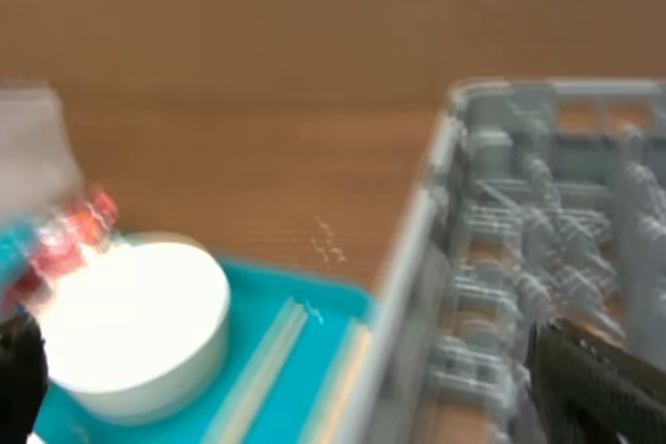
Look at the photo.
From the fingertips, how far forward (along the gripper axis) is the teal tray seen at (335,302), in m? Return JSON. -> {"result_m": 0.205}
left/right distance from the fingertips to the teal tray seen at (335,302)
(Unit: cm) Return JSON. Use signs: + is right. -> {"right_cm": 3.1}
